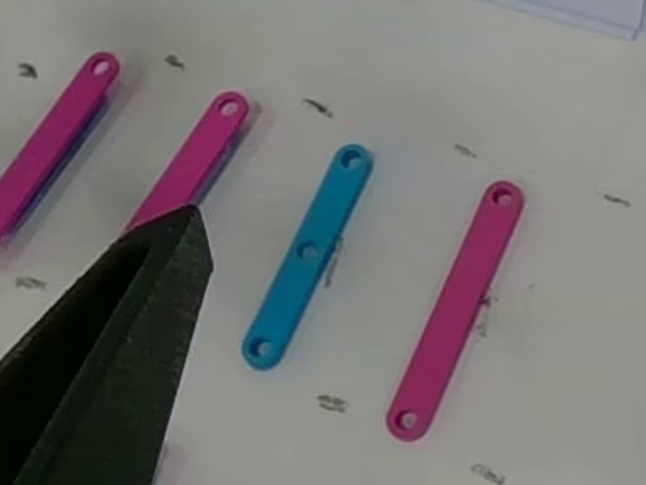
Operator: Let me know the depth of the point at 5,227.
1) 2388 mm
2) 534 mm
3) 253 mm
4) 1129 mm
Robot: 2) 534 mm
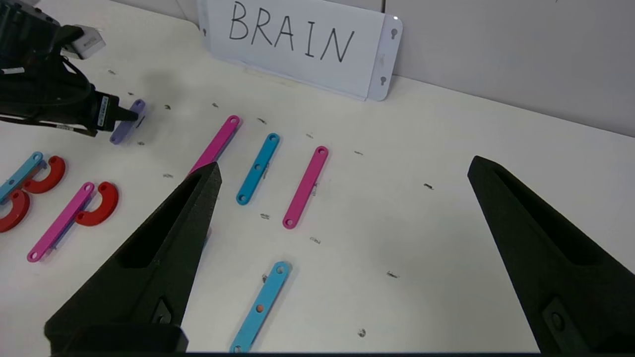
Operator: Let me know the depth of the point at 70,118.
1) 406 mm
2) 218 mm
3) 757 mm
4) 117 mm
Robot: 1) 406 mm
